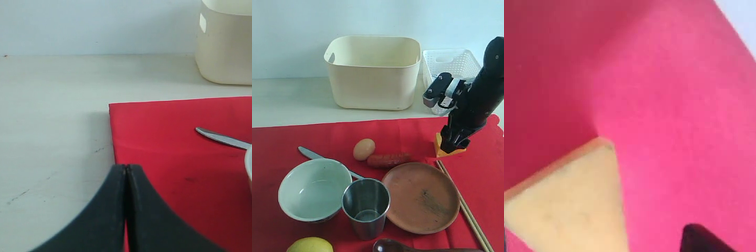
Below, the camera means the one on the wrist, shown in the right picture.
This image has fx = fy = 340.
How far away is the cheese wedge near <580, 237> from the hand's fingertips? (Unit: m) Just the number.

0.008

